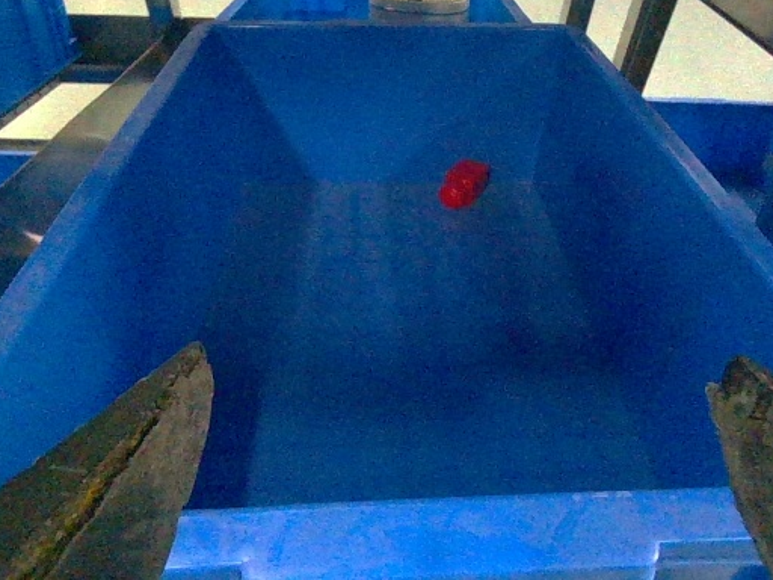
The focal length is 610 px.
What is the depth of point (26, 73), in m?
0.859
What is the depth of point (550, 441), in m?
0.408
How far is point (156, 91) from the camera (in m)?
0.428
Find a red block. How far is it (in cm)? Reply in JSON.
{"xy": [464, 182], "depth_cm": 61.7}
